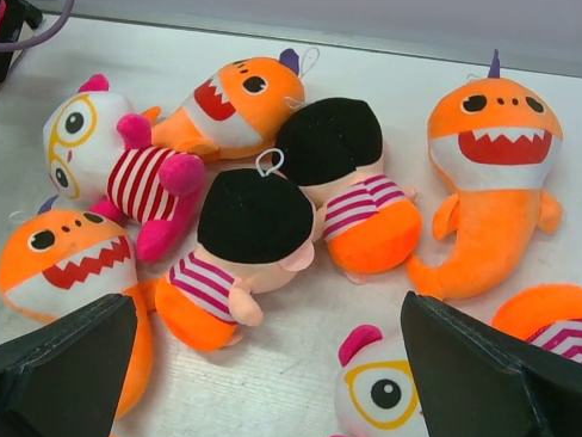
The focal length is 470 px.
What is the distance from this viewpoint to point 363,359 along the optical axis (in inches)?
13.92

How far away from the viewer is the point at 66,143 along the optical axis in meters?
0.46

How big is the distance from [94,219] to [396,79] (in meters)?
0.38

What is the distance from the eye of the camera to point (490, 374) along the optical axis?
0.299 feet

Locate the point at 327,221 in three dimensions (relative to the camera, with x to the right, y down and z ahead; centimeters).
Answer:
(3.3, 0.3, 43.4)

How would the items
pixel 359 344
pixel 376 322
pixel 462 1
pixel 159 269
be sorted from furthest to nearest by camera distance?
pixel 462 1 > pixel 159 269 > pixel 376 322 > pixel 359 344

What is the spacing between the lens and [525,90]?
0.44 metres

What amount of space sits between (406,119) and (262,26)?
249mm

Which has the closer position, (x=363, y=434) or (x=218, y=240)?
(x=363, y=434)

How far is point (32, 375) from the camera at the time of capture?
3.32 inches

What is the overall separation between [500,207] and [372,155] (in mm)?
119

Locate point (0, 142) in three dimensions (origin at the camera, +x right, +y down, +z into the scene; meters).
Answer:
(-0.373, -0.098, 0.586)

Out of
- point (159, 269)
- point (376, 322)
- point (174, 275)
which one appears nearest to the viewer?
point (174, 275)

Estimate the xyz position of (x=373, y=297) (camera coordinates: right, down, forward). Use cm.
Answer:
(7.8, 7.6, 44.8)

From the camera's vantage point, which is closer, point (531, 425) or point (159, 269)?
point (531, 425)

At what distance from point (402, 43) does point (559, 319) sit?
15.64 inches

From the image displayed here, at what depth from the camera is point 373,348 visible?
35.7 centimetres

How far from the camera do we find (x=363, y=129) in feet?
1.44

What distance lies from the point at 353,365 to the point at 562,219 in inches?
10.62

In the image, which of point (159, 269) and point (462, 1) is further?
point (462, 1)

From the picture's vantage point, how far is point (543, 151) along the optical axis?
1.367 feet

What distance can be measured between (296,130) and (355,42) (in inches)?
9.38

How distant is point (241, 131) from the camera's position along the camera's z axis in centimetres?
46.6
